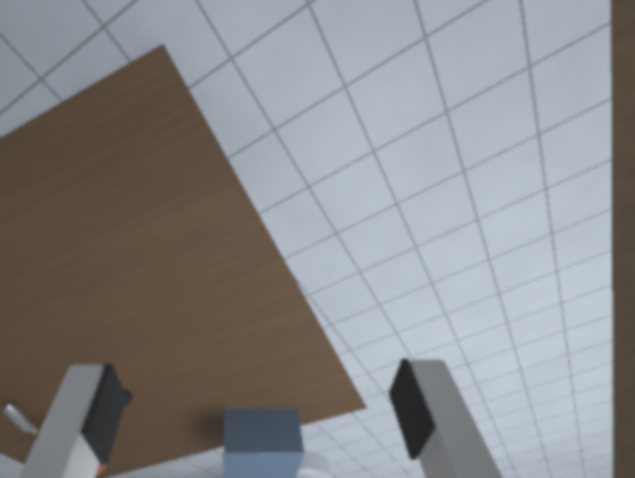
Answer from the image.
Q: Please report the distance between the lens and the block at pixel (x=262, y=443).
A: 30.2 cm
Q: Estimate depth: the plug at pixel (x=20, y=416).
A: 26.3 cm
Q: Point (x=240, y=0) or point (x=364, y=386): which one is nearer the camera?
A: Point (x=240, y=0)
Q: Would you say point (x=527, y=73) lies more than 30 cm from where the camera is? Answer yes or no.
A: No
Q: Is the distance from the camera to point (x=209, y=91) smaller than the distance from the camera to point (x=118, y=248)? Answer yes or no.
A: Yes
